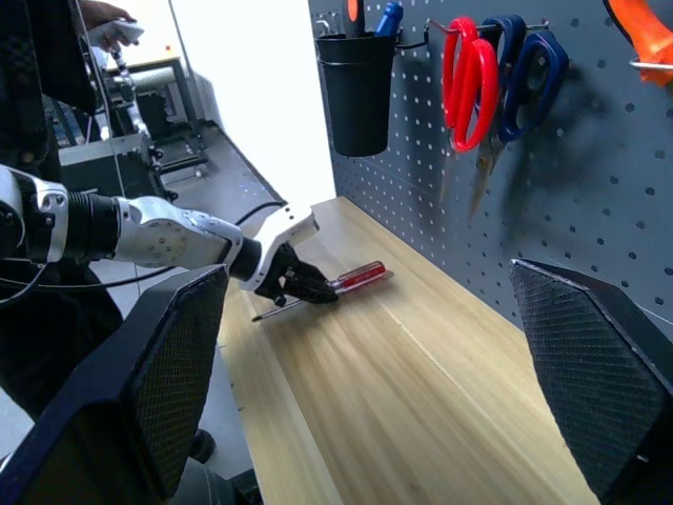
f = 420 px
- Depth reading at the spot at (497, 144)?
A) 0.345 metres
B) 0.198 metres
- A) 0.345 metres
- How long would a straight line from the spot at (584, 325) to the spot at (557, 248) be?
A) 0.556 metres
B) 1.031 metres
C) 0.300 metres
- C) 0.300 metres
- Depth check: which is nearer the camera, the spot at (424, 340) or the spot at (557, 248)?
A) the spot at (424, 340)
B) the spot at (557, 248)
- B) the spot at (557, 248)
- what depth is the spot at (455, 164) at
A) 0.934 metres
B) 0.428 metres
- B) 0.428 metres
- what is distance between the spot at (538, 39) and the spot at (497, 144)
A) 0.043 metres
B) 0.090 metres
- B) 0.090 metres
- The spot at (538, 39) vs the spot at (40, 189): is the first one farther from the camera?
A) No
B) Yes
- A) No
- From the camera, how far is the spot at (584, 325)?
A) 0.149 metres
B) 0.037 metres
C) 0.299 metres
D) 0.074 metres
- D) 0.074 metres
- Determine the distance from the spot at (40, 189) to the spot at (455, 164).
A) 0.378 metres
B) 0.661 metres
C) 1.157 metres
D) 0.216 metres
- A) 0.378 metres
